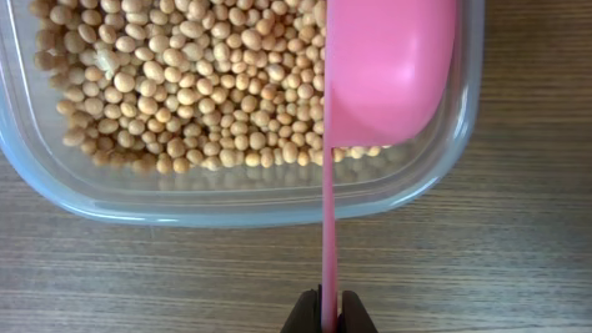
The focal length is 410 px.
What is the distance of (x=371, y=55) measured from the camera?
0.105 m

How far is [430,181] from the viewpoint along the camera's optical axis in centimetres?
13.8

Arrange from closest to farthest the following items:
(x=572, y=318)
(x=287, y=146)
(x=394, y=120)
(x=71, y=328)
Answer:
(x=394, y=120) → (x=287, y=146) → (x=572, y=318) → (x=71, y=328)

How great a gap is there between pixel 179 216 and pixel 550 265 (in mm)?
202

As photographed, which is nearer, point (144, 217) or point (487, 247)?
point (144, 217)

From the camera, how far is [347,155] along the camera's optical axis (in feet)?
0.548

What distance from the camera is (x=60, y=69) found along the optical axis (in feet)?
0.476

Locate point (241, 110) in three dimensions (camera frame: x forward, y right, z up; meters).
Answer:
(0.167, -0.022, 0.023)

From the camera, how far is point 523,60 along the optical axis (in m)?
0.191

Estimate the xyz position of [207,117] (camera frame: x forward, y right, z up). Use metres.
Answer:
(0.166, -0.035, 0.020)

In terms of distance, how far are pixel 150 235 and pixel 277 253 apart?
70 millimetres

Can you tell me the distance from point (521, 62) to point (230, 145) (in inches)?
5.80

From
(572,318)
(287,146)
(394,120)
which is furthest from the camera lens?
(572,318)

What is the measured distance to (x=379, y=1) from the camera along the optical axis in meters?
0.103

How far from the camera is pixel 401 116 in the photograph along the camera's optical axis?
0.370 ft

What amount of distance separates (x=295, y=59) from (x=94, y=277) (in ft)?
0.561

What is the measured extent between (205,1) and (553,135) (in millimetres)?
180

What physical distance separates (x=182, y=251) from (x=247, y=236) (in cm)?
3.7

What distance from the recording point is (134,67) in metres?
0.157

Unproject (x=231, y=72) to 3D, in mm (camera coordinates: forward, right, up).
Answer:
(164, -25, 37)

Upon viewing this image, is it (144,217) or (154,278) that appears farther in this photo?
(154,278)

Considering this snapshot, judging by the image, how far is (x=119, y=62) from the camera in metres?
0.153

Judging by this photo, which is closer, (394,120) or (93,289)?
(394,120)
